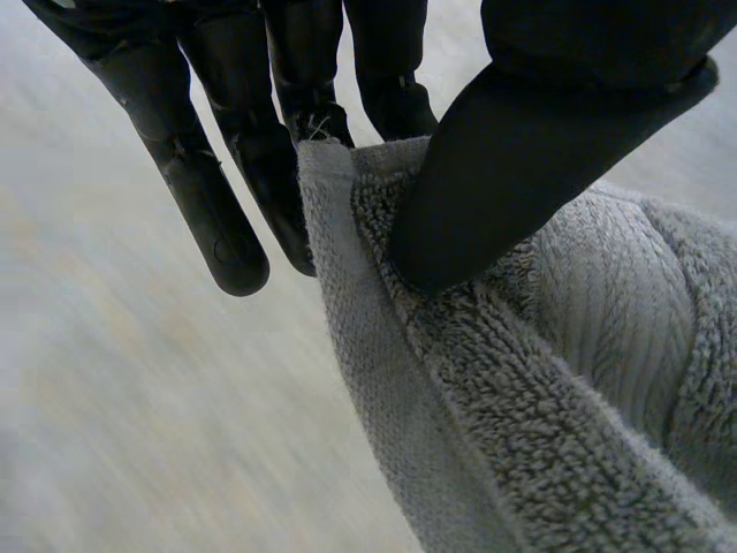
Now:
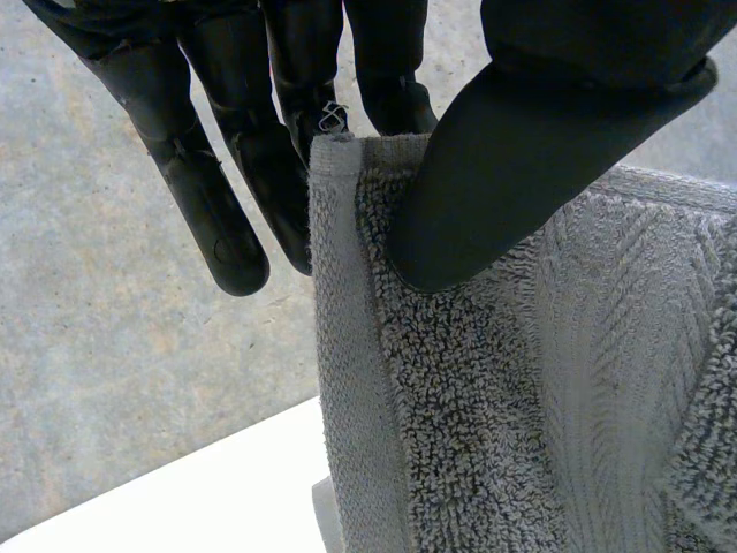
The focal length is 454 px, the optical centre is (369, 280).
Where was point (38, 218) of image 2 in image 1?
[96, 464]
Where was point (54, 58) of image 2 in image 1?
[97, 285]
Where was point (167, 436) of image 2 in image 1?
out of view
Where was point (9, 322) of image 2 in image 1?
out of view
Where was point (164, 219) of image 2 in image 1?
[230, 429]
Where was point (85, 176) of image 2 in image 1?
[141, 403]
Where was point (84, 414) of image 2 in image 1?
out of view
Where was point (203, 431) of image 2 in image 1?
out of view
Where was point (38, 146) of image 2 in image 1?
[89, 383]
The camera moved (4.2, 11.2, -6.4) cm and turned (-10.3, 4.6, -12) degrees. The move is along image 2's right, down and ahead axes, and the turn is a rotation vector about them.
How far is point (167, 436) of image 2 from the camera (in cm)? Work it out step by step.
Match in image 1: out of view, so can't triangulate
Depth by eye ≈ 56.4 cm
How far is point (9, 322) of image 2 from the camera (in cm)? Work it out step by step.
Match in image 1: out of view, so can't triangulate
Depth by eye ≈ 50.7 cm
